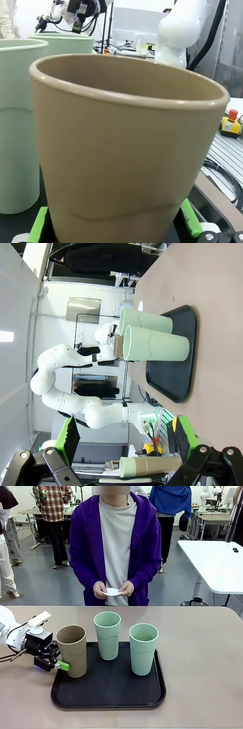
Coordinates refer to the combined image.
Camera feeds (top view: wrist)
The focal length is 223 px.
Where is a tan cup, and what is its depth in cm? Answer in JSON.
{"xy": [120, 161], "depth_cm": 6.2}
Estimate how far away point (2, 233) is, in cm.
17.7
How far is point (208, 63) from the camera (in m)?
3.18
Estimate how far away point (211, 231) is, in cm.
9.6
